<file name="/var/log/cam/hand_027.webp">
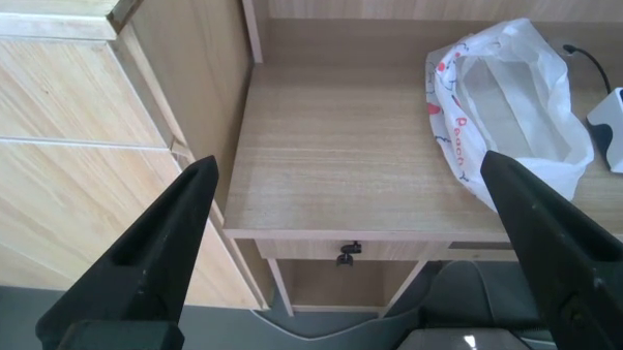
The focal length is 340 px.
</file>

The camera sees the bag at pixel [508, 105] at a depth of 54.2 centimeters.
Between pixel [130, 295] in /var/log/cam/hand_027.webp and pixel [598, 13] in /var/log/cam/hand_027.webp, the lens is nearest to pixel [130, 295] in /var/log/cam/hand_027.webp.
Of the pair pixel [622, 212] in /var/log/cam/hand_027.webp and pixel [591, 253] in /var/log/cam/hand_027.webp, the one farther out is pixel [622, 212] in /var/log/cam/hand_027.webp.
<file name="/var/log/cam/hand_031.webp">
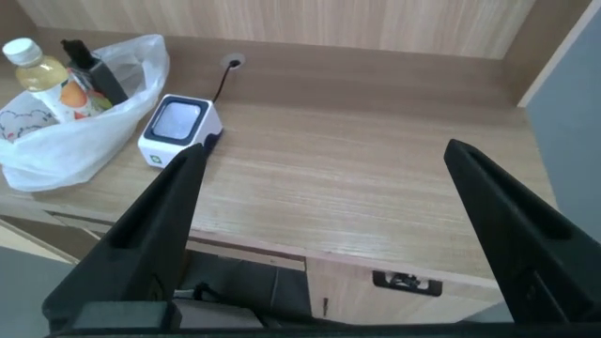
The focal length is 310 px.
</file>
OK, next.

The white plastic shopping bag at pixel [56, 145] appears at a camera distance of 44.8 centimeters.
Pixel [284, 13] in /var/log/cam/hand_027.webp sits 67.7 centimeters from the camera.
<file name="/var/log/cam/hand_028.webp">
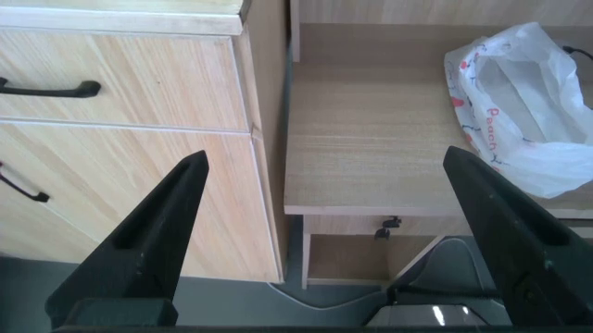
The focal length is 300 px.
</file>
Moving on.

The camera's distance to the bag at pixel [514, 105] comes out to 54.0 centimeters.
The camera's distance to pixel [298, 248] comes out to 110.7 centimeters.
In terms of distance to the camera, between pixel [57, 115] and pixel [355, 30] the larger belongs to pixel [355, 30].
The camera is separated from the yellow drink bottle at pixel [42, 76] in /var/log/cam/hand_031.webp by 44.6 centimeters.
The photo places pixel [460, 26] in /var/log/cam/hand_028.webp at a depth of 68.1 centimeters.
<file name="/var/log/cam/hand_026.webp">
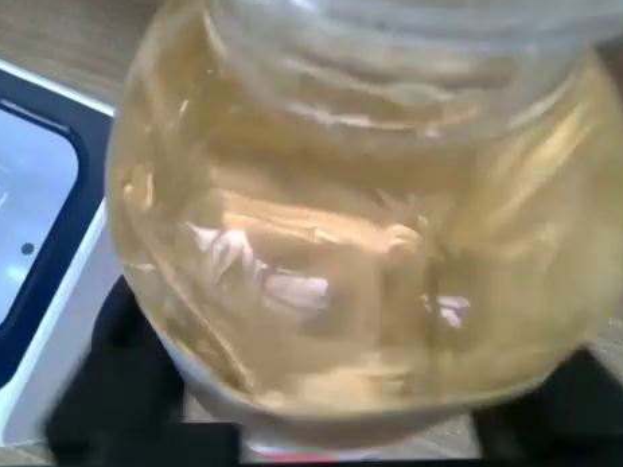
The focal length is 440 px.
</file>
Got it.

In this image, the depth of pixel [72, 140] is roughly 11.3 centimeters.
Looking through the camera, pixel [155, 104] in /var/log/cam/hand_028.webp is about 34.1 centimeters away.
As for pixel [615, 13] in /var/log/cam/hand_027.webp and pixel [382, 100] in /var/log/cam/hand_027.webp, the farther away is pixel [615, 13] in /var/log/cam/hand_027.webp.
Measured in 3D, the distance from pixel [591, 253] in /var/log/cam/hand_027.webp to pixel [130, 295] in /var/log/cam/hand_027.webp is 11.1 centimeters.
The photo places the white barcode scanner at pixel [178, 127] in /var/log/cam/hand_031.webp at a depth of 47.4 centimeters.
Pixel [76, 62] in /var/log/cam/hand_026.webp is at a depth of 19.0 centimeters.
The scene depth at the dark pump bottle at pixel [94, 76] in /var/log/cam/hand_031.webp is 52.9 centimeters.
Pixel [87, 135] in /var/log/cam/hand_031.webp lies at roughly 47.9 centimeters from the camera.
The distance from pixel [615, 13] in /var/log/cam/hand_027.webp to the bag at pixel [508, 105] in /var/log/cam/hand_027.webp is 36.6 centimeters.
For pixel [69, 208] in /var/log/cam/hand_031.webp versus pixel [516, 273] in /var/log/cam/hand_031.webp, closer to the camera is pixel [516, 273] in /var/log/cam/hand_031.webp.
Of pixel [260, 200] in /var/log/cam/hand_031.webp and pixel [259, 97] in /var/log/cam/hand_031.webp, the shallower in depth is pixel [260, 200] in /var/log/cam/hand_031.webp.
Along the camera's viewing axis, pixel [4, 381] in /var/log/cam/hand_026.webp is 10.3 centimeters out.
